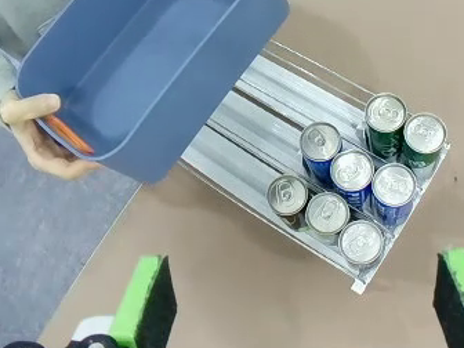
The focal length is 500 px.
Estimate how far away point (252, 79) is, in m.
0.80
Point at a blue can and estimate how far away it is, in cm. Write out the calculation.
Pixel: (321, 138)
Opposite edges: (303, 154), (337, 154)
Apparent size = 337 - 303 = 34 px
True size ≈ 4.1 cm
Depth = focal length × true size / apparent size = 500 × 4.1 / 34 = 60.3 cm
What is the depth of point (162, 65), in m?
0.61
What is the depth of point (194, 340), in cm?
65.0
